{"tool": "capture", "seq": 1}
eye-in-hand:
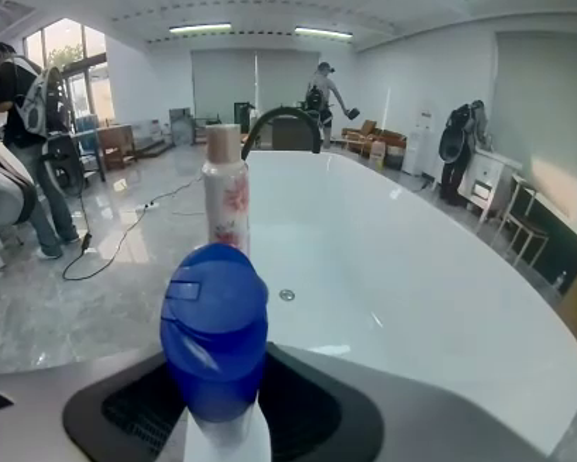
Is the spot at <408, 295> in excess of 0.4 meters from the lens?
yes
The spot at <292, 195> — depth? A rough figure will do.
Close to 1.4 meters.
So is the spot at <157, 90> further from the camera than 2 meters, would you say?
yes
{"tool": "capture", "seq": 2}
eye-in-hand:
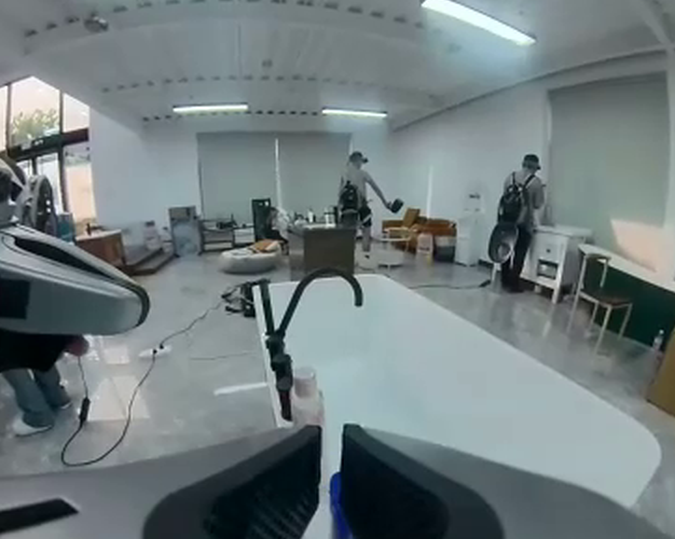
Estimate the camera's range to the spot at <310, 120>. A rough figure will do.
Close to 5.6 meters.
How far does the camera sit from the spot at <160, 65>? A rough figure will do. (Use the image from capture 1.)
4.2 meters or so.
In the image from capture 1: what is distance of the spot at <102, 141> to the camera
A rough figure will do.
About 2.7 meters from the camera.
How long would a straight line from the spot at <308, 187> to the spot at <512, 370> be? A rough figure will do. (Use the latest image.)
It comes to 5.7 meters.
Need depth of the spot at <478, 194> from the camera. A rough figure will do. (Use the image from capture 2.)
It's about 4.2 meters away.
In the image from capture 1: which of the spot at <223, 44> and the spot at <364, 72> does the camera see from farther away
The spot at <364, 72> is more distant.
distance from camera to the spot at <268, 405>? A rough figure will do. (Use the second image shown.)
1.4 meters from the camera.
